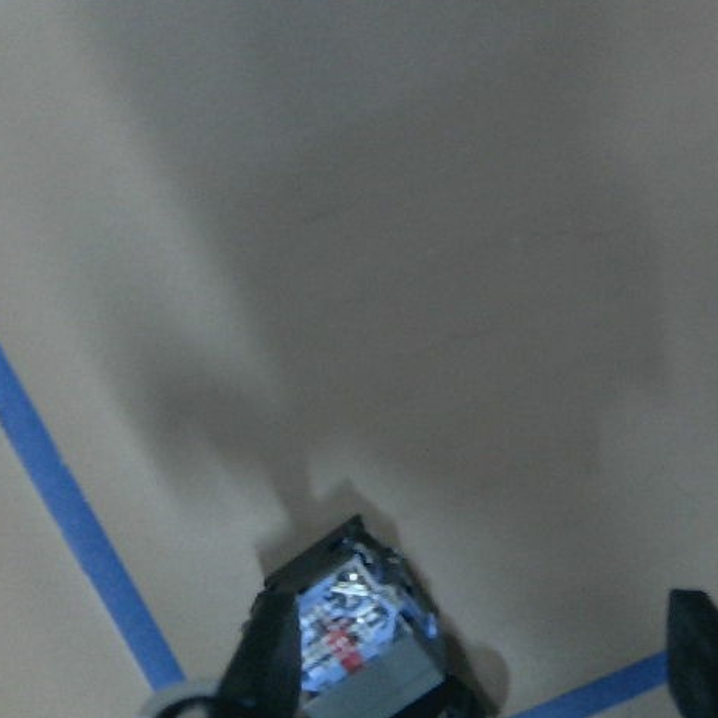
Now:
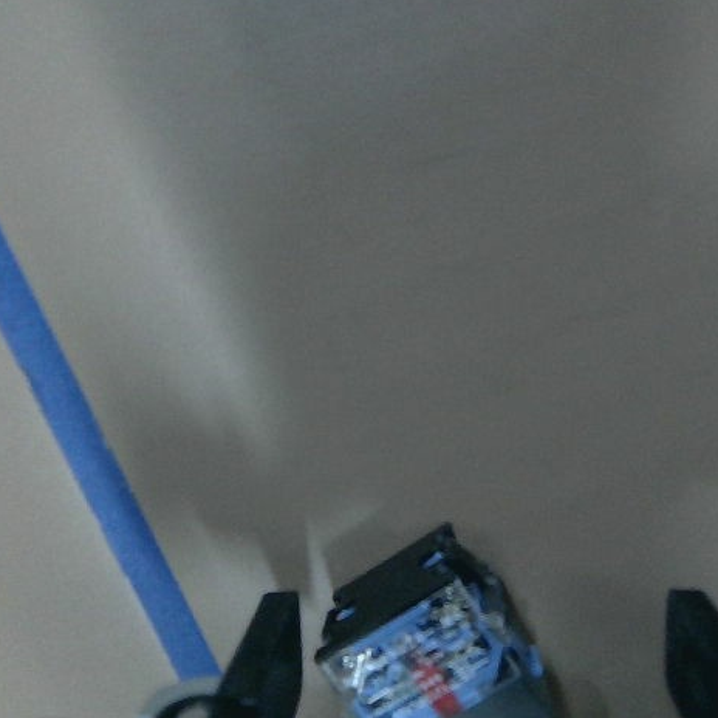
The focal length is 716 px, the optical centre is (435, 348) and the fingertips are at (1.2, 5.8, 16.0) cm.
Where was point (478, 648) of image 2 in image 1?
[376, 613]
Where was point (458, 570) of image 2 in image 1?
[361, 551]
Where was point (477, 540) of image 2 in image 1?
[384, 529]
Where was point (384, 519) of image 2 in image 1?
[306, 514]
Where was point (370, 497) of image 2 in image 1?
[292, 496]
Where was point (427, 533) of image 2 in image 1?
[340, 524]
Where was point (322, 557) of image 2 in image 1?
[254, 550]
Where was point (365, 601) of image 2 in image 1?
[286, 582]
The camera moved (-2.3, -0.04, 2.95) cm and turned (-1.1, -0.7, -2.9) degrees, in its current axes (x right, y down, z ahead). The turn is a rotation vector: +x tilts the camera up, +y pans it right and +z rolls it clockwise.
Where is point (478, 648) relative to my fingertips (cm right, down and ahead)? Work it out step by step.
In image 1: (376, 613)
Lens distortion: small
Without the rotation = (376, 613) rotated by (1.1, 0.7, 2.9) degrees = (372, 594)
Disparity in x = 372 - 478 = -106 px
Pixels from centre = 372 - 435 = -63 px
Depth = (focal length * move right - pixels from centre * move ahead) / disparity = (716 * (-2.3) - (-63) * 2.95) / (-106) = (-1646.8 - (-185.85)) / (-106) = -1460.95 / (-106) = 13.8 cm
Right of the camera = (x - centre x) * depth / focal length = (478 - 435) * 13.8 / 716 = 0.8 cm
Down from the camera = (y - centre y) * depth / focal length = (648 - 348) * 13.8 / 716 = 5.8 cm
From the fingertips = (right, down, depth) - fingertips = (0.8, 5.8, 13.8) - (1.2, 5.8, 16.0) = (-0.4, 0.0, -2.2) cm
Is that point where the fingertips would close? yes
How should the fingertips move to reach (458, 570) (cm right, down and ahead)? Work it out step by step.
In image 1: (361, 551)
Lens distortion: small
Without the rotation = (361, 551) rotated by (1.1, 0.7, 2.9) degrees = (360, 532)
Disparity in x = 360 - 458 = -98 px
Pixels from centre = 360 - 435 = -75 px
Depth = (focal length * move right - pixels from centre * move ahead) / disparity = (716 * (-2.3) - (-75) * 2.95) / (-98) = (-1646.8 - (-221.25)) / (-98) = -1425.55 / (-98) = 14.5 cm
Right of the camera = (x - centre x) * depth / focal length = (458 - 435) * 14.5 / 716 = 0.5 cm
Down from the camera = (y - centre y) * depth / focal length = (570 - 348) * 14.5 / 716 = 4.5 cm
From the fingertips = (right, down, depth) - fingertips = (0.5, 4.5, 14.5) - (1.2, 5.8, 16.0) = (-0.7, -1.3, -1.5) cm
Is that point where the fingertips would close? maybe
